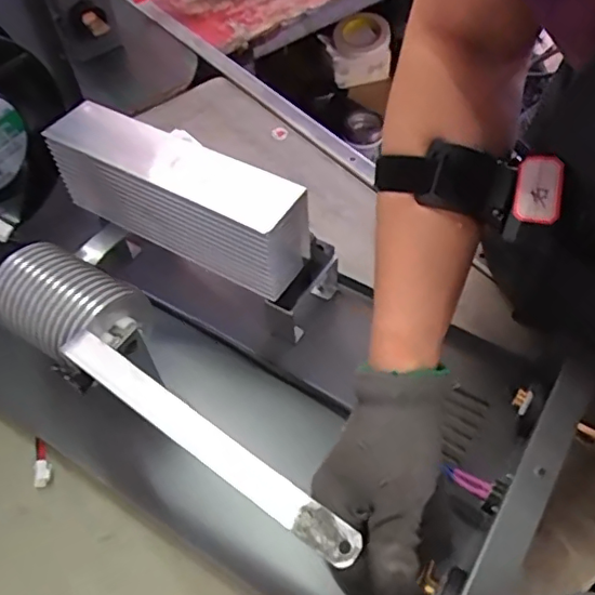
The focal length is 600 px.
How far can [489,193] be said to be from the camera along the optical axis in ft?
1.135

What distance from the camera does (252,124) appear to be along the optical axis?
70.6 centimetres

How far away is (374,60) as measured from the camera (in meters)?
1.327

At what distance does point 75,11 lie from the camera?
2.322 feet

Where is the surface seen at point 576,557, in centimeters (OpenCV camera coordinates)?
(17.4, 16.2, 37.7)

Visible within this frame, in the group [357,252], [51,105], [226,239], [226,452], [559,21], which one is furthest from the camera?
[357,252]

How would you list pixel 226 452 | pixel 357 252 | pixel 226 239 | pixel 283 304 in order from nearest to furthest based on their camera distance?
pixel 226 452
pixel 226 239
pixel 283 304
pixel 357 252

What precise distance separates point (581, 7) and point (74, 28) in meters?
0.656

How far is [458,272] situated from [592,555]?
201mm

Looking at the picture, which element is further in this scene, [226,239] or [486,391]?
[486,391]

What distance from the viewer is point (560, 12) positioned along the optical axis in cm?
22.7

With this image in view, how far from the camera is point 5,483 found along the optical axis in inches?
16.57

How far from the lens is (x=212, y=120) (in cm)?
70.3

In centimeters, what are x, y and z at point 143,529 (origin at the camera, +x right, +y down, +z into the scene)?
(-10.1, 15.3, 39.7)

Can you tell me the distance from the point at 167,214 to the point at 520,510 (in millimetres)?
280

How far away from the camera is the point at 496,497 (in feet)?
1.154

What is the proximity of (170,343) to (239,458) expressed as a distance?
19.8 centimetres

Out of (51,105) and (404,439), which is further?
(51,105)

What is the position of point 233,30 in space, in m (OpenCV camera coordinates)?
(-0.089, -0.370, 0.839)

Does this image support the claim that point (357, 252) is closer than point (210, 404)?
No

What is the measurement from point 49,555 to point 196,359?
17.2 cm

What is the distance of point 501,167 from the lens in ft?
1.127

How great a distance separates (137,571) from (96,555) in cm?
3.1
